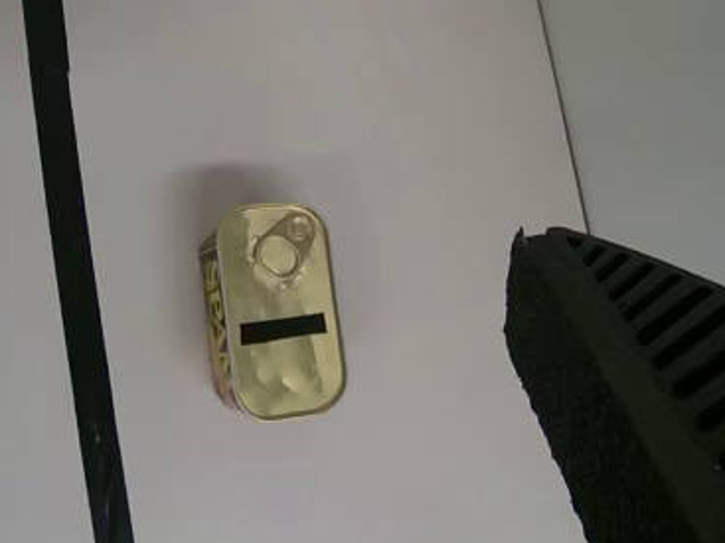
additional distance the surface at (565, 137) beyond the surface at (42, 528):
14.4 cm
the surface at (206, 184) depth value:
40.3 cm
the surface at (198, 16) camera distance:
41.0 cm
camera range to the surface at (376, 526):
42.2 cm
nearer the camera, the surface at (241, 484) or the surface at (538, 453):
The surface at (241, 484)
